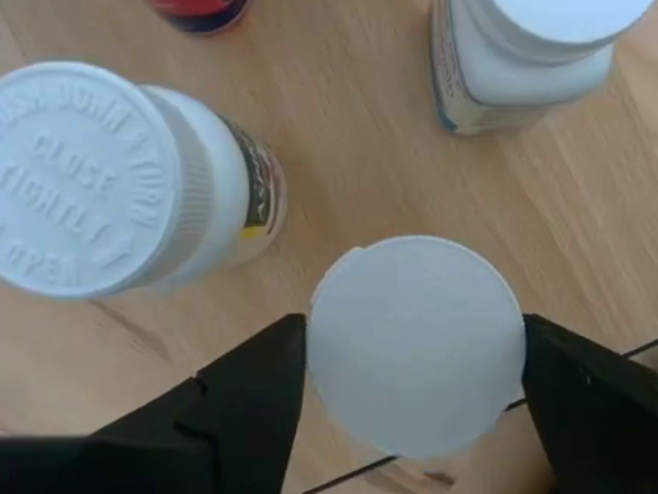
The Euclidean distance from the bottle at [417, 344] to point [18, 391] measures 23.1 centimeters.
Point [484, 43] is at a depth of 11.0 centimeters.
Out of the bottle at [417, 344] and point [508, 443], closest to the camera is the bottle at [417, 344].
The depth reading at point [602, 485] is 7.1 centimeters.
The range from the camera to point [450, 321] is 9.2 centimeters.
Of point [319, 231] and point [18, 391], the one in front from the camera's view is point [319, 231].
